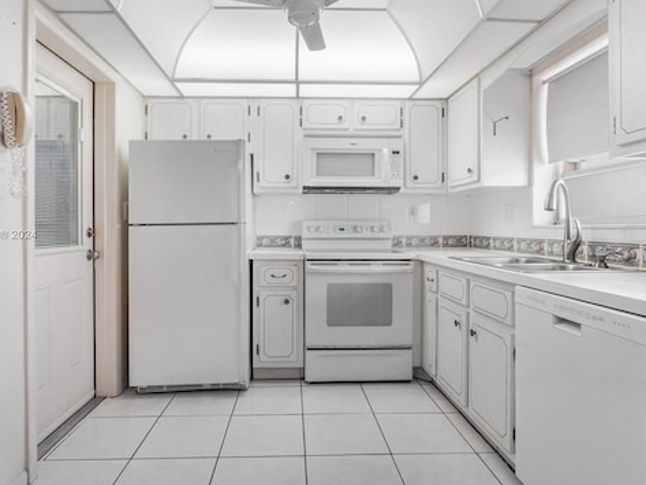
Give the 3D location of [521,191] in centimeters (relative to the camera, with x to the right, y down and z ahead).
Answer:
(136, -35, 282)

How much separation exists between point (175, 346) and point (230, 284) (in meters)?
0.55

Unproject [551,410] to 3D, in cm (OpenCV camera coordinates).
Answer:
(81, 60, 148)

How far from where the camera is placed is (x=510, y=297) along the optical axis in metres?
1.83

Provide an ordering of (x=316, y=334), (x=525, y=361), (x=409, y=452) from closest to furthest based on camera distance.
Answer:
1. (x=525, y=361)
2. (x=409, y=452)
3. (x=316, y=334)

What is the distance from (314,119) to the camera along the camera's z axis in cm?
322

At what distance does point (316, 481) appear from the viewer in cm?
175

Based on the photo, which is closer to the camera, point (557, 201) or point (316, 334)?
point (557, 201)

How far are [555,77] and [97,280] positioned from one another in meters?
3.19

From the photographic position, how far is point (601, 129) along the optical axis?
2.16m

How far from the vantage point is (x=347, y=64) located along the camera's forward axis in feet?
9.83

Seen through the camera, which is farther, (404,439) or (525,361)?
(404,439)

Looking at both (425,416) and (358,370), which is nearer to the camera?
(425,416)

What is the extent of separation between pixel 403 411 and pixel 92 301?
2.11 meters

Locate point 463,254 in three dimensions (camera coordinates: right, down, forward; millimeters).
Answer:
(972, 83, 2818)

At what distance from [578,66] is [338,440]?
8.08 ft

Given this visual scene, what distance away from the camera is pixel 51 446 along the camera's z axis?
1972mm

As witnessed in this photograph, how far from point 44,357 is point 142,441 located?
70 cm

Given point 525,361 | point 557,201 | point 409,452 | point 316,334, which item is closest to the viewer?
point 525,361

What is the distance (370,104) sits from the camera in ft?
10.7

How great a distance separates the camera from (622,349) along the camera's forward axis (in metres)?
1.17

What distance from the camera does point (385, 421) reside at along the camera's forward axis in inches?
91.2

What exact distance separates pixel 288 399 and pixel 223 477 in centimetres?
86
